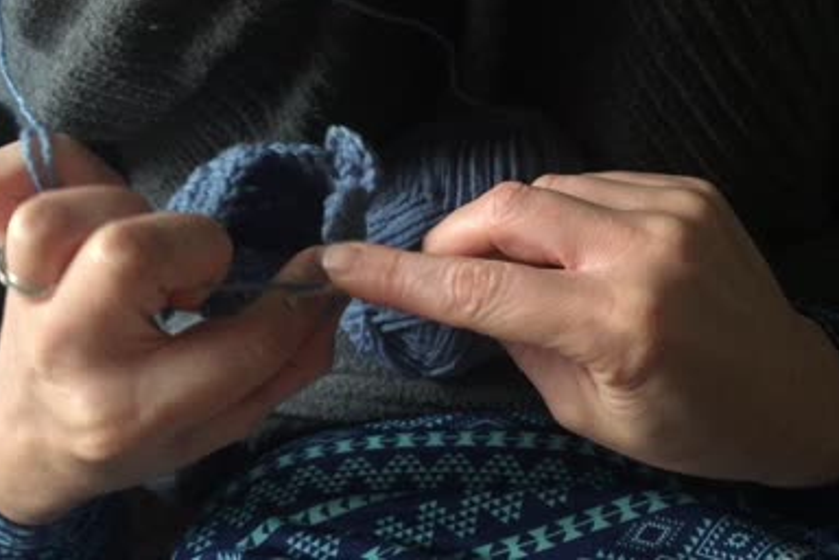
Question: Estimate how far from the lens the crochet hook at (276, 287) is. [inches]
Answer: 21.3

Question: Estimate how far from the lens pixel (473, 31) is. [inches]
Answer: 24.5

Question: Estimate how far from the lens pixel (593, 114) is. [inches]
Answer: 26.0

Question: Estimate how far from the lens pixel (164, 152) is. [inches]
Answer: 26.9

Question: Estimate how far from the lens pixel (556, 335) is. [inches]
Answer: 21.8

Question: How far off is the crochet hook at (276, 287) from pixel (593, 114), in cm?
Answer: 17.4

